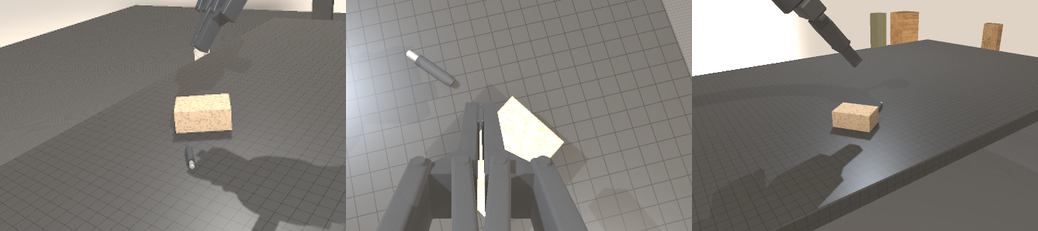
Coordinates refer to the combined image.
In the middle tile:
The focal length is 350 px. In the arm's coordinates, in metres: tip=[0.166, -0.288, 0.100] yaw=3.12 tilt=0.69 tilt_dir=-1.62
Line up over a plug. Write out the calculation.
Plug: pixel (431, 68)
Where the gripper would land if lowered vertically: (477, 137)
Error right in the picture ≈ -0.036 m
Error up in the picture ≈ 0.058 m
Picture right, in the arm's axes = (cos(yaw), sin(yaw)) = (cos(3.12), sin(3.12)) = (-1.000, 0.022)
Picture up, in the arm's axes = (-sin(yaw), cos(yaw)) = (-0.022, -1.000)
Move = error right * picture right + error up * picture up = -0.036 * (-1.000, 0.022) + 0.058 * (-0.022, -1.000) = (0.035, -0.059) m
Goal = tip + move = (0.166, -0.288) + (0.035, -0.059) = (0.201, -0.347) m
Distance to move = sqrt(0.035^2 + (-0.059)^2) = 0.069 m
Lined up to begin with (within 0.02 m)? 0.069 >= 0.02, so no
